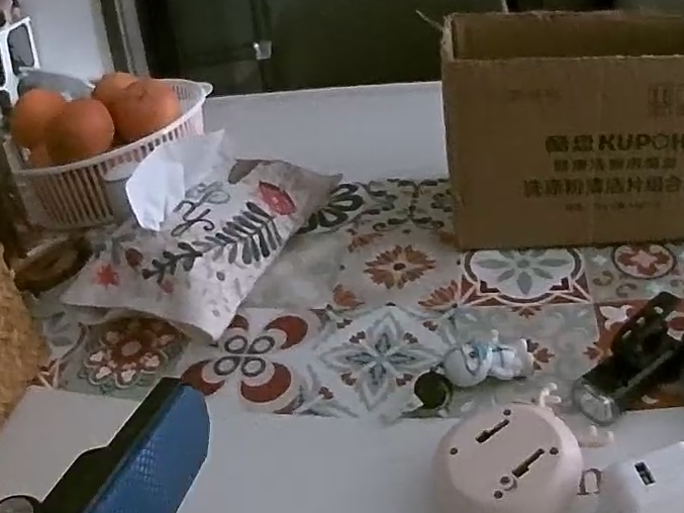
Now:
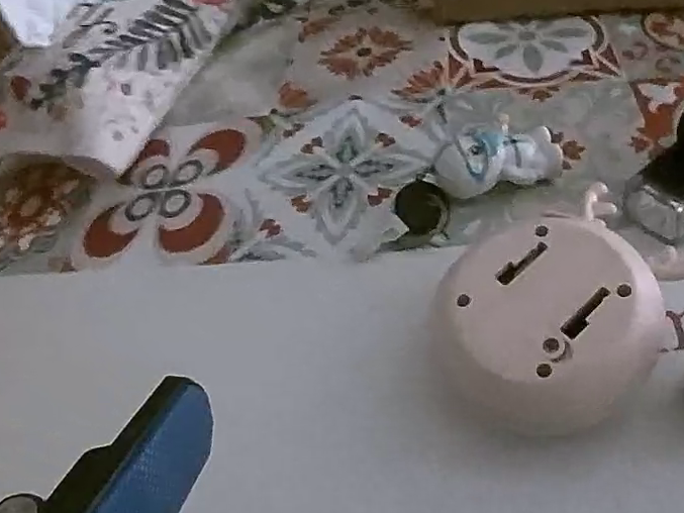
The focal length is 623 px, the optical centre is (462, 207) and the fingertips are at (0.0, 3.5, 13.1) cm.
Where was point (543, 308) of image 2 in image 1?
[503, 458]
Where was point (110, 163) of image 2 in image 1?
[210, 332]
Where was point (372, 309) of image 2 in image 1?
[392, 456]
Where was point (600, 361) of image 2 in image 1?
[536, 493]
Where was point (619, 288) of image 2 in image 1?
[551, 449]
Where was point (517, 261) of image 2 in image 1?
[490, 429]
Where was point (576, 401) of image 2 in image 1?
out of view
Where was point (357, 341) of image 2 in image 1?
[381, 475]
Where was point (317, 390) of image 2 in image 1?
[352, 503]
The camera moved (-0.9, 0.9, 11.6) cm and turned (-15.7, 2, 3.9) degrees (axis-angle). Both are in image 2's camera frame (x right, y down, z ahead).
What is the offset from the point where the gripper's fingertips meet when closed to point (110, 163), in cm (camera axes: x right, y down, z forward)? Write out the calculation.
Match in image 1: (210, 332)
Lens distortion: too large to triangulate
Estimated depth ≈ 24.7 cm
Right of the camera ≈ -15.8 cm
Down from the camera ≈ -2.0 cm
Offset = (right, down, depth) - fingertips = (-15.8, -2.0, 24.7) - (0.0, 3.5, 13.1) = (-15.8, -5.5, 11.6) cm
Would closing now pinch that exact spot? no
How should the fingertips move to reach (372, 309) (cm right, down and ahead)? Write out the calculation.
Match in image 1: (392, 456)
Lens distortion: too large to triangulate
Estimated depth ≈ 22.2 cm
Right of the camera = (x - centre x) * depth / focal length = (372 - 462) * 22.2 / 623 = -3.2 cm
Down from the camera = (y - centre y) * depth / focal length = (309 - 207) * 22.2 / 623 = 3.6 cm
Offset = (right, down, depth) - fingertips = (-3.2, 3.6, 22.2) - (0.0, 3.5, 13.1) = (-3.2, 0.1, 9.1) cm
Would closing now pinch that exact spot? no
